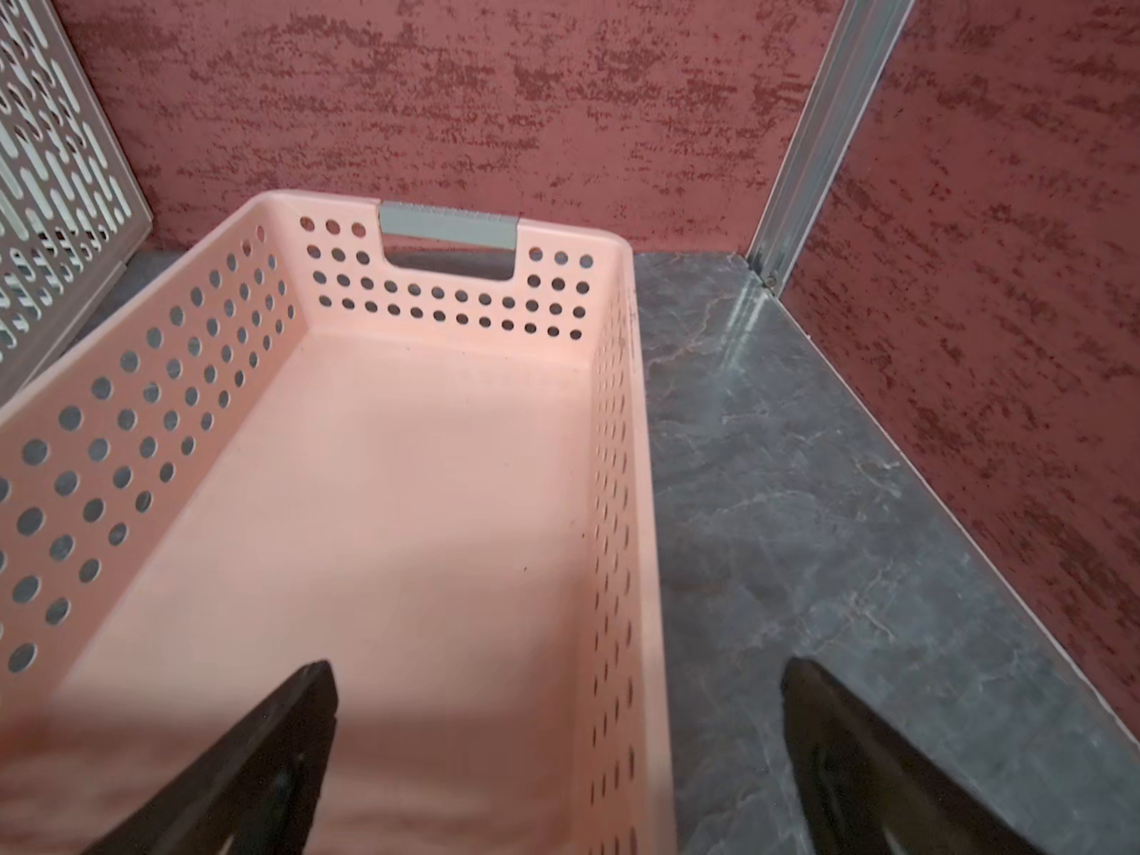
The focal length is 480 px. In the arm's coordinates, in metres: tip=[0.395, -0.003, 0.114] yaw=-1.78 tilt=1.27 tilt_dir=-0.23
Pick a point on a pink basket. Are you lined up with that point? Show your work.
Pink basket: at (333, 455)
Going straight down, the gripper lands at: (532, 801)
Gap right in the image ≈ -0.110 m
Gap up in the image ≈ 0.133 m
Image right, in the arm's axes = (cos(yaw), sin(yaw)) = (cos(-1.78), sin(-1.78)) = (-0.208, -0.978)
Image up, in the arm's axes = (-sin(yaw), cos(yaw)) = (0.978, -0.208)
Move = gap right * image right + gap up * image up = -0.110 * (-0.208, -0.978) + 0.133 * (0.978, -0.208) = (0.153, 0.080) m
Goal = tip + move = (0.395, -0.003) + (0.153, 0.080) = (0.548, 0.077) m
Length of the move = sqrt(0.153^2 + 0.080^2) = 0.173 m
Lined up (within 0.02 m)? 0.173 >= 0.02, so no
